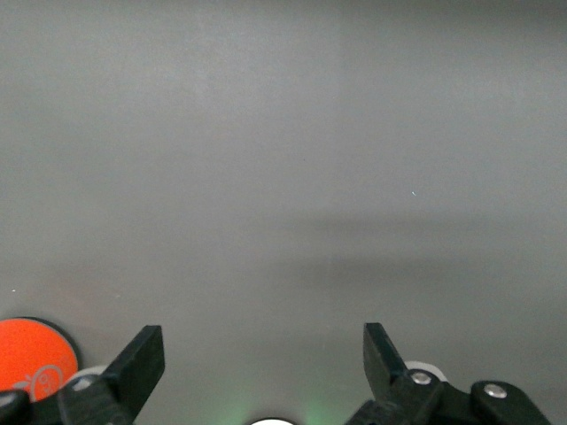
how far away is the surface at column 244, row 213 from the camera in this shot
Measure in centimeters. 57.7 cm.
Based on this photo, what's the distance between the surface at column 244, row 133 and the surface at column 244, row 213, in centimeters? 13.2 cm.
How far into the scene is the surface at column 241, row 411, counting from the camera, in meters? 0.679 m.
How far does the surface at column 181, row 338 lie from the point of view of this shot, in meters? 0.636 m.
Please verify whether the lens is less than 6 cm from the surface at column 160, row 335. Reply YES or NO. NO.
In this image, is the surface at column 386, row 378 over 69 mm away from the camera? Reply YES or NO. YES.
